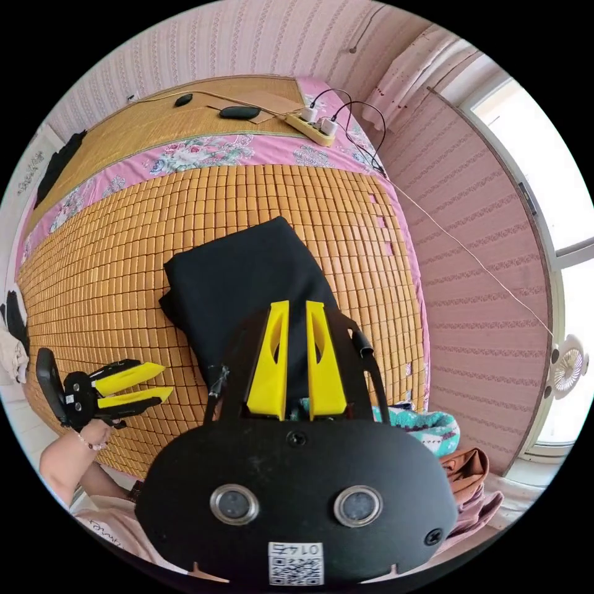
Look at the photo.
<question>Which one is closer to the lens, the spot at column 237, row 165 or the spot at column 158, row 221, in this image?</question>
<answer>spot at column 158, row 221</answer>
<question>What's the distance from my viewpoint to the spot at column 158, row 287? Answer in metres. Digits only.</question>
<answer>0.279</answer>
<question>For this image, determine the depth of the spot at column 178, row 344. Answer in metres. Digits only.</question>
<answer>0.277</answer>
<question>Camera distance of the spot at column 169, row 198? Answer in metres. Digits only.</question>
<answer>0.294</answer>
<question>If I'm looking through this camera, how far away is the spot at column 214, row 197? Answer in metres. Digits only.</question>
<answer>0.315</answer>
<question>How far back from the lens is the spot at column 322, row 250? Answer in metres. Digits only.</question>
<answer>0.349</answer>
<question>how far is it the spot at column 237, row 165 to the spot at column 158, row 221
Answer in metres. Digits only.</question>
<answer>0.231</answer>
